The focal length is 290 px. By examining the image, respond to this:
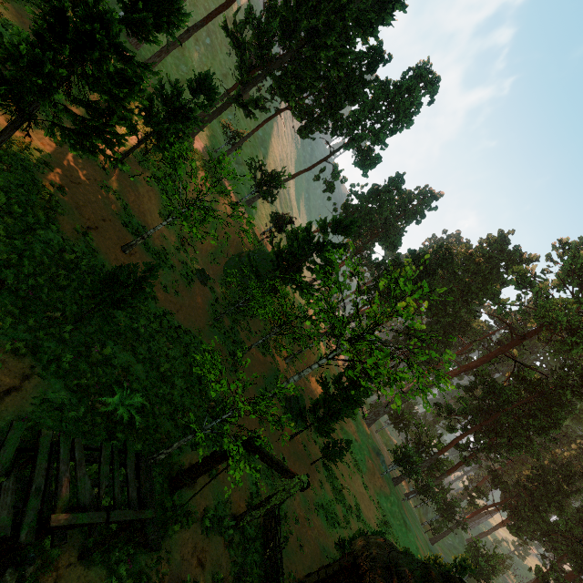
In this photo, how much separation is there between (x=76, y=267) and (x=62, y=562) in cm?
928

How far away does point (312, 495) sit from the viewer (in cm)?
2012

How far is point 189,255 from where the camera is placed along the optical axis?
86.1 ft

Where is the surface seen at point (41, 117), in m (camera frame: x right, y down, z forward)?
(-13.05, -9.11, 15.22)

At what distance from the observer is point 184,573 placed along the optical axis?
29.6 ft

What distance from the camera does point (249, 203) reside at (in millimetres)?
43312

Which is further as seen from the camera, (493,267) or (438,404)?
(493,267)

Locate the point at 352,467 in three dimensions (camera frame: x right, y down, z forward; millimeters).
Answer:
(6658, 19085, 31562)

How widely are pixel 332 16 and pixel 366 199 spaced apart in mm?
23581

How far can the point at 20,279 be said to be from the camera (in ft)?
29.7

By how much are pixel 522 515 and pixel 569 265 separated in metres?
35.7

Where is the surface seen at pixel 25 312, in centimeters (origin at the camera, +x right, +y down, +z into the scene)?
(-801, 64, 877)

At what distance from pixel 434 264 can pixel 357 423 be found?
26.0m

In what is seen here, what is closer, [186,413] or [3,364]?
[3,364]

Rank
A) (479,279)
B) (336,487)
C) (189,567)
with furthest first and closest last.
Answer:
(479,279) > (336,487) > (189,567)

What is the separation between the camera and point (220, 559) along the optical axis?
411 inches

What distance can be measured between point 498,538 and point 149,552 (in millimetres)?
108426

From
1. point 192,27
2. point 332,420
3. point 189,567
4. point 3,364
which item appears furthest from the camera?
point 192,27

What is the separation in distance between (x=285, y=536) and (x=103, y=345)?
523 inches

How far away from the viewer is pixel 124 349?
11797 mm

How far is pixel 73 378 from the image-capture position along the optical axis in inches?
348

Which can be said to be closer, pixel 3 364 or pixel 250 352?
pixel 3 364

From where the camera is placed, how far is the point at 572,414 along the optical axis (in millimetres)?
44500
